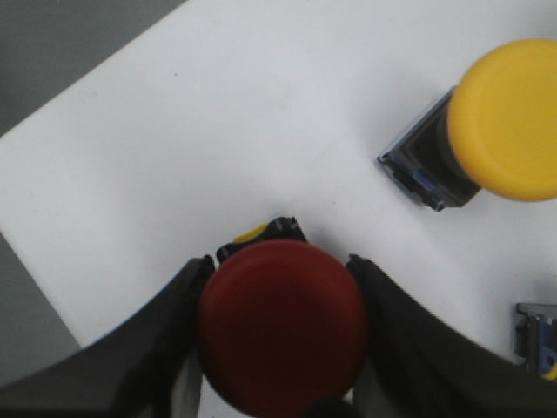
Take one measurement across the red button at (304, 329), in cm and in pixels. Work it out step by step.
Physical size: about 3.9 cm
Edge pixels: (198, 329), (366, 329)
Apparent size = 366 - 198 = 168 px
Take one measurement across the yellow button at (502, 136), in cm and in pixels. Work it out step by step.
Physical size: about 3.5 cm
Edge pixels: (502, 46), (502, 195)
Apparent size = 195 - 46 = 149 px
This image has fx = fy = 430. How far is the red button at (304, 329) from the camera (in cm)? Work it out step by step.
Depth = focal length * physical size / apparent size = 430 * 3.9 / 168 = 10.0 cm
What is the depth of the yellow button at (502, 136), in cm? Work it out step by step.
Depth = focal length * physical size / apparent size = 430 * 3.5 / 149 = 10.1 cm
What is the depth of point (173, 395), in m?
0.084
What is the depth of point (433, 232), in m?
0.176
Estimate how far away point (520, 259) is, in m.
0.175
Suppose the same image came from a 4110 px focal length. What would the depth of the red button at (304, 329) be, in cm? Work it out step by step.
Depth = focal length * physical size / apparent size = 4110 * 3.9 / 168 = 95.4 cm
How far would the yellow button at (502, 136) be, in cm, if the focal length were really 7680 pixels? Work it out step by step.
Depth = focal length * physical size / apparent size = 7680 * 3.5 / 149 = 180.4 cm
